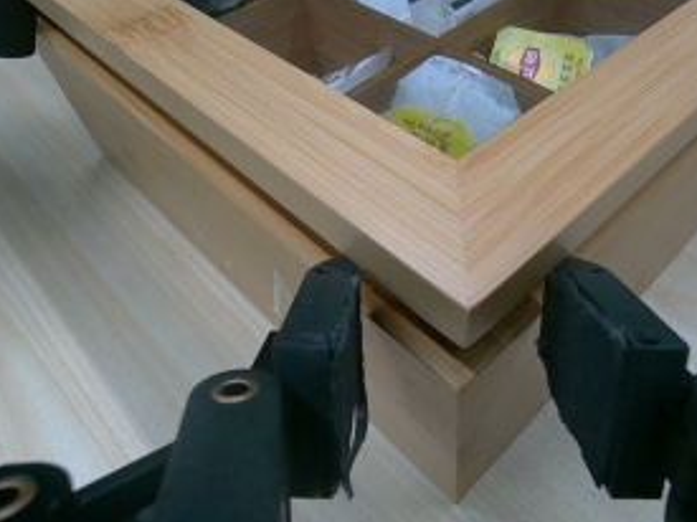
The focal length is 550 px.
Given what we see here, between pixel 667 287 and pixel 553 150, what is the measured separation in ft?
0.41

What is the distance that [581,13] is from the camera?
0.19 metres

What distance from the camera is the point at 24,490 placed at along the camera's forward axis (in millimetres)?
59

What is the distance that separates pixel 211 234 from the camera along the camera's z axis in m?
0.19

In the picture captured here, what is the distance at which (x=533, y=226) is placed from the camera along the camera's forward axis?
0.269 feet

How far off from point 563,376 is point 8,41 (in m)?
0.21

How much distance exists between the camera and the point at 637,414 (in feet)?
0.23

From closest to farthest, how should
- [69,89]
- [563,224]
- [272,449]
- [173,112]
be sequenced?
[272,449] → [563,224] → [173,112] → [69,89]

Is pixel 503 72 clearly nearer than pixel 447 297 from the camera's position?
No

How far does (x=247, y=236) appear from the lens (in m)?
0.14

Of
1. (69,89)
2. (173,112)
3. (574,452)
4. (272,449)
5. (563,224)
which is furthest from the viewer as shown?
(69,89)

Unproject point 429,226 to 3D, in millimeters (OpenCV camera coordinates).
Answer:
(13, -5, 84)

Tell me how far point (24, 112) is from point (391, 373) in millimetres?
295

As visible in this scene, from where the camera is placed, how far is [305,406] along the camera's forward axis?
0.237 feet

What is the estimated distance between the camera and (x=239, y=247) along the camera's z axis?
167mm

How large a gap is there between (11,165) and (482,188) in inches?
10.71

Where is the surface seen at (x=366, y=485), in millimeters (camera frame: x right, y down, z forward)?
(6, 66, 161)

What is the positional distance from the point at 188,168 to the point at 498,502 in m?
0.12

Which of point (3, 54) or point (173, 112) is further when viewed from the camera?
point (3, 54)

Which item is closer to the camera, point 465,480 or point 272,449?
point 272,449

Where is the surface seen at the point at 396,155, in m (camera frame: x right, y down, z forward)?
(0.009, -0.018, 0.094)

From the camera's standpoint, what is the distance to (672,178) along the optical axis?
11.6 centimetres

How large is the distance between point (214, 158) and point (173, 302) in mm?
96
